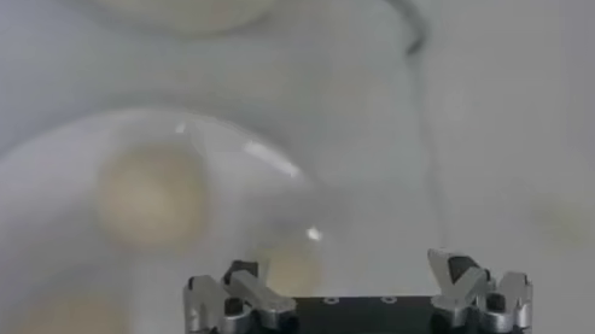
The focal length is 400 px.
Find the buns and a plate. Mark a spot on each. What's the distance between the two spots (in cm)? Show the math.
Buns: pixel (152, 195), depth ≈ 32.0 cm
Plate: pixel (15, 182), depth ≈ 26.6 cm
Difference across the image ≈ 7.0 cm
Depth difference = 32.0 - 26.6 = 5.4 cm
Total distance = √(difference across the image² + depth difference²) = √(7.0² + 5.4²) = 8.8 cm
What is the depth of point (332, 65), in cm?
46.7
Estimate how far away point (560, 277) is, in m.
0.395
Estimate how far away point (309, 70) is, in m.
0.447
